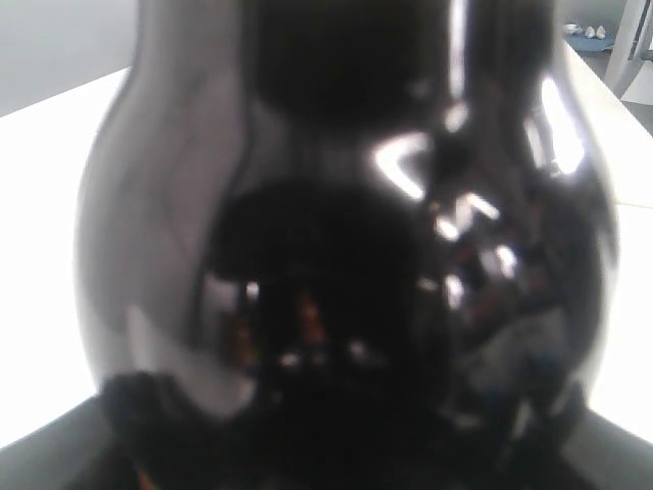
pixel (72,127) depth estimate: 0.487 m.
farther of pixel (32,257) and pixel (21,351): Pixel (32,257).
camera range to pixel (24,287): 0.279 m.
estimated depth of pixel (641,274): 0.311 m.
